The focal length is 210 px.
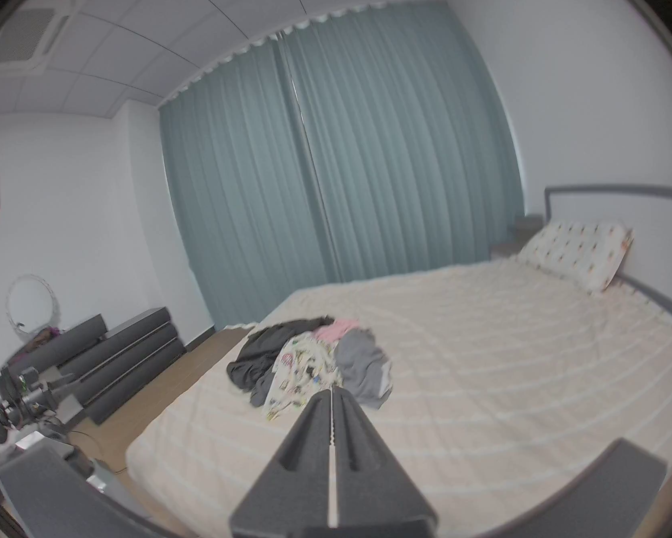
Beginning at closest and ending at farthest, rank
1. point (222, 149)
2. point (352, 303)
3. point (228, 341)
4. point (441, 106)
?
1. point (352, 303)
2. point (441, 106)
3. point (222, 149)
4. point (228, 341)

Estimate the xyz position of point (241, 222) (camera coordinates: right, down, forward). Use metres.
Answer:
(-0.896, -0.455, 1.851)

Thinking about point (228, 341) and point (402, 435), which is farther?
point (228, 341)

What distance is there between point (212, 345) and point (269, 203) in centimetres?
158.6

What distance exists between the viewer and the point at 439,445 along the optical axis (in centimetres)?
29.5

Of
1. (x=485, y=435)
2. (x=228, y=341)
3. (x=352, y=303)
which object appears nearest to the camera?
(x=485, y=435)

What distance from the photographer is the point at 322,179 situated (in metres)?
1.61

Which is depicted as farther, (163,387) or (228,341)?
(228,341)

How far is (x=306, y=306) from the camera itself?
4.025 feet

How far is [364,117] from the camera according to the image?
1431mm

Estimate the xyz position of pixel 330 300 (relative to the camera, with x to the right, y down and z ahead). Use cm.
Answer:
(-3.4, 18.8, 124.7)

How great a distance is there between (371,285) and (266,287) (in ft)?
3.70

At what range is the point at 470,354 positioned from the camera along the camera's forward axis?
0.51 m

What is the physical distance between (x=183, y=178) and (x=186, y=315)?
149.3cm

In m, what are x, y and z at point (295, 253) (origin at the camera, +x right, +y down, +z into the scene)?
(-0.362, -0.140, 1.832)

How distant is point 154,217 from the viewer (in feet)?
5.47

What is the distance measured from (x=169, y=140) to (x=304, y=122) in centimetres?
166.9

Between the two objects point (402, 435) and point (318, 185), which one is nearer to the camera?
point (402, 435)

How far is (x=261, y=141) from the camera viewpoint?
5.270 feet

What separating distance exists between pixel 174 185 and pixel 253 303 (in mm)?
1629

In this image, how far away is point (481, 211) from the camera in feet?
4.78

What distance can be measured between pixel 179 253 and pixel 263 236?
1063 mm

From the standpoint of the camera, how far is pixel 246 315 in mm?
2135
